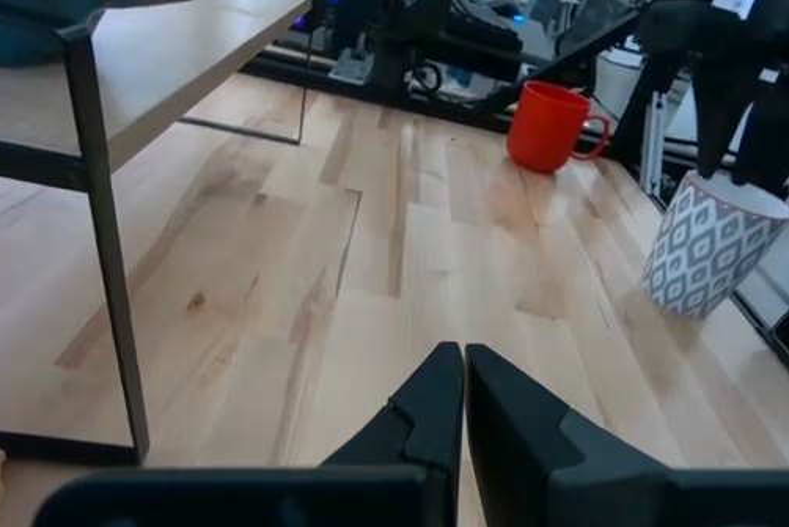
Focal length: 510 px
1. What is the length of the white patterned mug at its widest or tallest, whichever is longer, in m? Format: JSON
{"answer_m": 0.125}
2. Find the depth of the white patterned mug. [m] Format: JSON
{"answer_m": 0.432}
